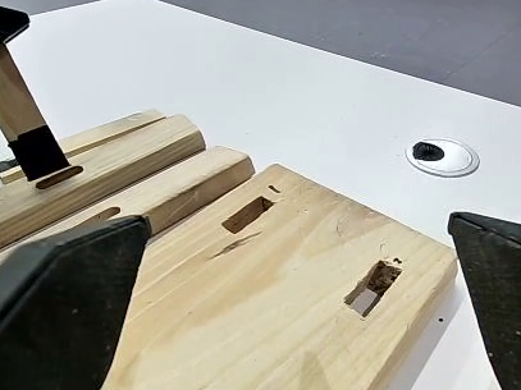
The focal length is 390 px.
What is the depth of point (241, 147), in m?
0.343
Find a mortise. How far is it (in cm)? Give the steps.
Pixel: (257, 205)
Edges: (227, 229), (268, 200)
Size in the image = sqrt((268 - 227)^2 + (229 - 200)^2) = 50 px
True size: about 3.3 cm
Depth = focal length * true size / size in the image = 390 * 3.3 / 50 = 25.7 cm
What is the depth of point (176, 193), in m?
0.259
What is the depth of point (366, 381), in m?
0.158
